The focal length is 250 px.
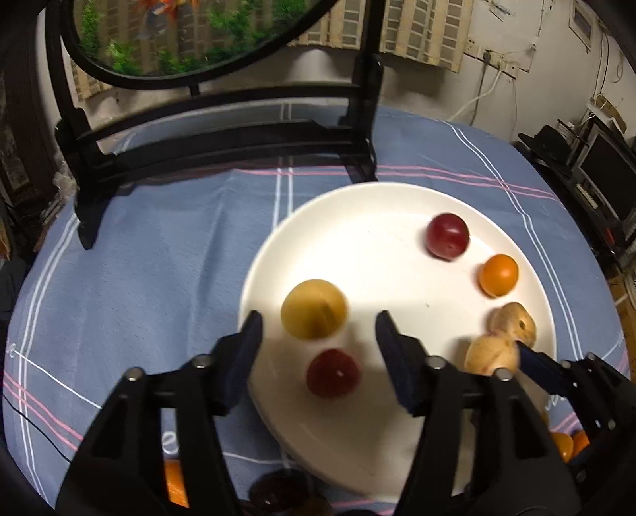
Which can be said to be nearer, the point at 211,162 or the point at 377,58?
the point at 377,58

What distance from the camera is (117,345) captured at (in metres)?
0.13

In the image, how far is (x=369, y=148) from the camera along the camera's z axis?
22.6 cm

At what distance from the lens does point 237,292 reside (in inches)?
6.74

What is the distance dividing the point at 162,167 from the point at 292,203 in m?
0.16

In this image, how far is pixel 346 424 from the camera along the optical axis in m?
0.12

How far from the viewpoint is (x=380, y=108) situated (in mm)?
389

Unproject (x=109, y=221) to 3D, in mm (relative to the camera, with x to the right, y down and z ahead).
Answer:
(-253, -37, 215)

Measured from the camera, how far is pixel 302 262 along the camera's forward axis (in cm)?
18.2

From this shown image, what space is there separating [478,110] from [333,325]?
3.689ft

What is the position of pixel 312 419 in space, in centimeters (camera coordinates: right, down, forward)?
(-0.3, 9.7, 11.8)

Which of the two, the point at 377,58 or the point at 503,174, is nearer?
the point at 377,58

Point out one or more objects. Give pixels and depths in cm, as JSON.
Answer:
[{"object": "glossy round white plate", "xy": [397, 222], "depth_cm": 21.6}]

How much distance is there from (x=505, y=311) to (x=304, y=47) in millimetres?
876

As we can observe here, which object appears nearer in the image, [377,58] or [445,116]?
[377,58]

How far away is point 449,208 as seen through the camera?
0.697 ft

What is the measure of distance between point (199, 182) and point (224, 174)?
0.105 feet

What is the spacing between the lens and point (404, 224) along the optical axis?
0.707 feet
